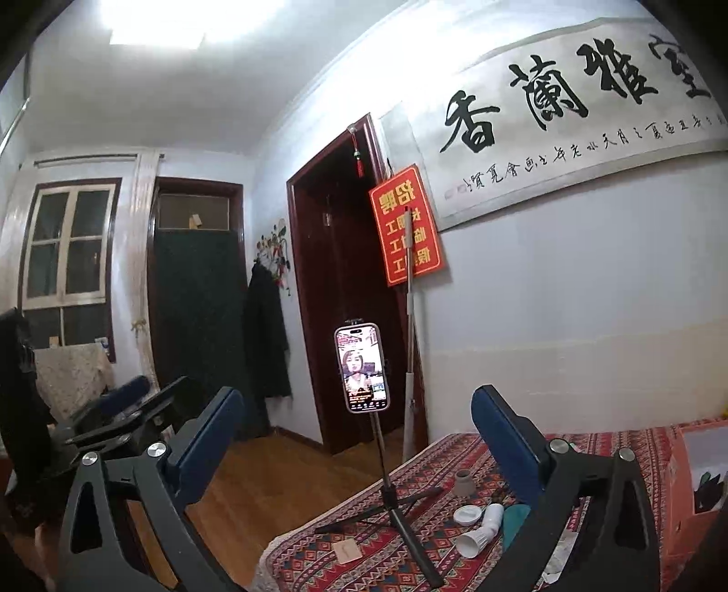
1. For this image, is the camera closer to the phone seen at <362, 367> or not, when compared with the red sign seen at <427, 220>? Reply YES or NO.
YES
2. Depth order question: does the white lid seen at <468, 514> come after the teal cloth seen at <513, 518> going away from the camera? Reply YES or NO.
YES
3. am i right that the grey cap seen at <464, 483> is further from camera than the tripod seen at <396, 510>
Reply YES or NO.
YES
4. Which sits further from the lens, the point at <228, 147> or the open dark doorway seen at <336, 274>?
The point at <228, 147>
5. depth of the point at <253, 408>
2323 millimeters
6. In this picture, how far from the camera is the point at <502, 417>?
90 millimeters
